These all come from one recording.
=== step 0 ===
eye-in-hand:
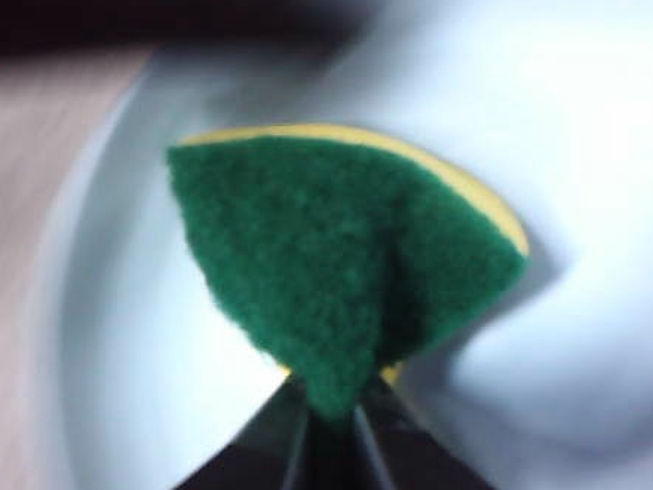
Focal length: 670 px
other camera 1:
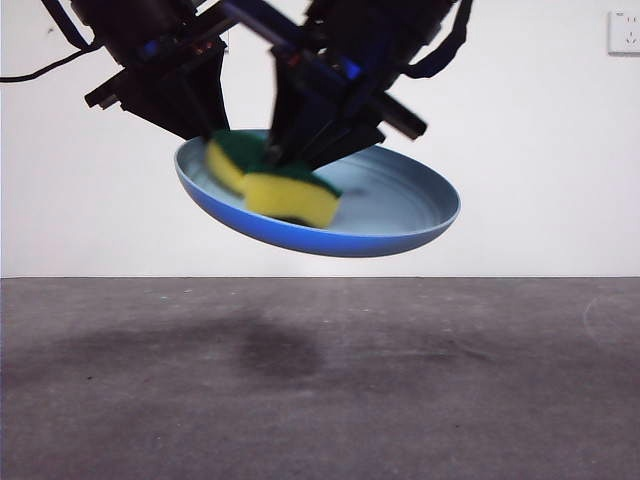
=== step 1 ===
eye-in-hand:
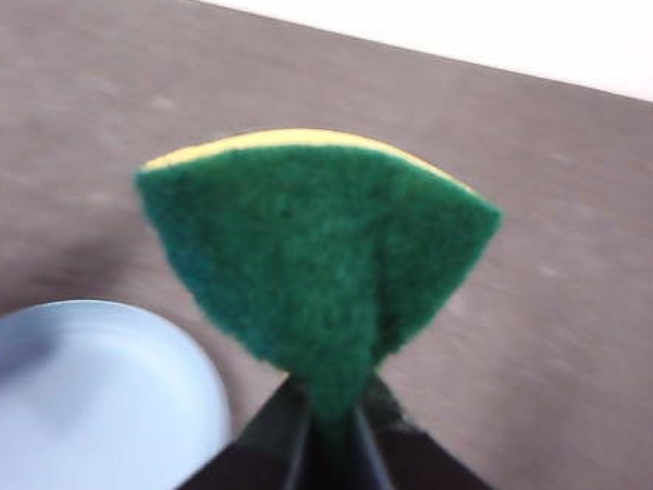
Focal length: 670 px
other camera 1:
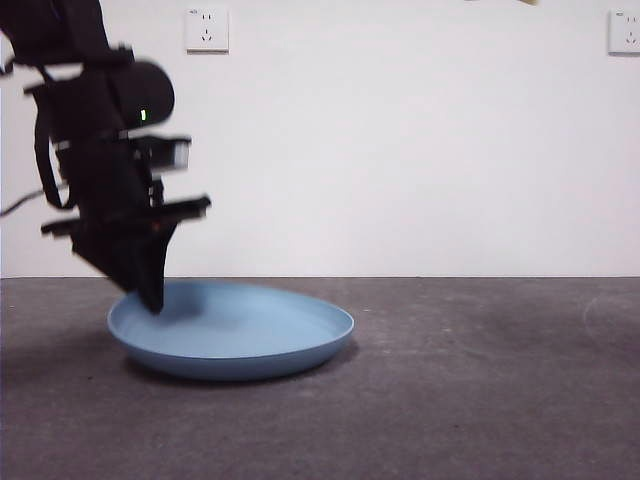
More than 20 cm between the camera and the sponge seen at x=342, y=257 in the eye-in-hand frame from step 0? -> No
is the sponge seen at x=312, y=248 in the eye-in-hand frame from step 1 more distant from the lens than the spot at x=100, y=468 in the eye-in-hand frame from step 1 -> No
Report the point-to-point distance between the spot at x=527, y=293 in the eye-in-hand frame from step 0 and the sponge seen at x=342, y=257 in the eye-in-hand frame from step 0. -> It comes to 10.3 cm.
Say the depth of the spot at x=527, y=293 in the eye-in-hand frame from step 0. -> I'd say 21.0 cm.
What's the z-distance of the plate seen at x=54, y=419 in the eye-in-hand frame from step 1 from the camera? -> The depth is 43.8 cm.
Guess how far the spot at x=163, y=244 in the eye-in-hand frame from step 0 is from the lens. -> The spot at x=163, y=244 in the eye-in-hand frame from step 0 sits about 22.8 cm away.
